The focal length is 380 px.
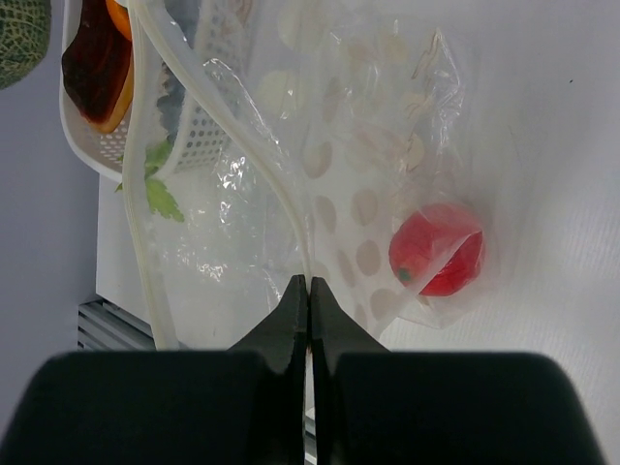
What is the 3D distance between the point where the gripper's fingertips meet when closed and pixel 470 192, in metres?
0.209

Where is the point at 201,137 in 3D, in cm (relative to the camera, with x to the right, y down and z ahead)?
(-11.4, -10.1, 38.6)

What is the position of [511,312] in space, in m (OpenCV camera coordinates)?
(0.156, 0.060, 0.296)

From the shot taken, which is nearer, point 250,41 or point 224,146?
point 250,41

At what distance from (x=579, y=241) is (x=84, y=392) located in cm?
31.6

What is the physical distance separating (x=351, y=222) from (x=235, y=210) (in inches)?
6.06

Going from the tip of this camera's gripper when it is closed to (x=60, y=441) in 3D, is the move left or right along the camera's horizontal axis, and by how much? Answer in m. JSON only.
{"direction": "left", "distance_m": 0.018}

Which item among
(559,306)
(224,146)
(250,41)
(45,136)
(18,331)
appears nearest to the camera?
(559,306)

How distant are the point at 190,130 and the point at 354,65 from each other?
16.6 cm

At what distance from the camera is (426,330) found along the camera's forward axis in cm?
33.5

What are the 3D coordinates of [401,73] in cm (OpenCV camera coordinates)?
(7.5, -14.1, 32.5)

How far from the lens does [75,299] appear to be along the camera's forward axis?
66.6 centimetres

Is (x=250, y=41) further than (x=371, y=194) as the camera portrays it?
Yes

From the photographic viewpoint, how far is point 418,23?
1.027ft

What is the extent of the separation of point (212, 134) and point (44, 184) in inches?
13.95

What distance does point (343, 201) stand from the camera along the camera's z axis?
1.203ft

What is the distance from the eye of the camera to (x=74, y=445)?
30 millimetres

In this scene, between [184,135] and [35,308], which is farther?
[35,308]

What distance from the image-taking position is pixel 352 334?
8.9cm

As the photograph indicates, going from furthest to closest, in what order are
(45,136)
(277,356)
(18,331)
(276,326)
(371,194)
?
(18,331) > (45,136) > (371,194) > (276,326) > (277,356)

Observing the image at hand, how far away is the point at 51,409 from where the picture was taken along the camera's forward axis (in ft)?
0.103

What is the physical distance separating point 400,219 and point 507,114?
0.381ft

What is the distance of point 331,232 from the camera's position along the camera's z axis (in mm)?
374

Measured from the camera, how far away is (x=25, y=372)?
627mm

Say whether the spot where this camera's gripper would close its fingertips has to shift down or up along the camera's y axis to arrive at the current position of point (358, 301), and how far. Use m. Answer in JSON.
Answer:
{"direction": "down", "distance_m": 0.044}

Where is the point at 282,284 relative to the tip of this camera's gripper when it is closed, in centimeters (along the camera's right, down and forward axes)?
(-3.3, 3.4, 27.3)

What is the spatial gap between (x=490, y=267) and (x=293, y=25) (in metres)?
0.296
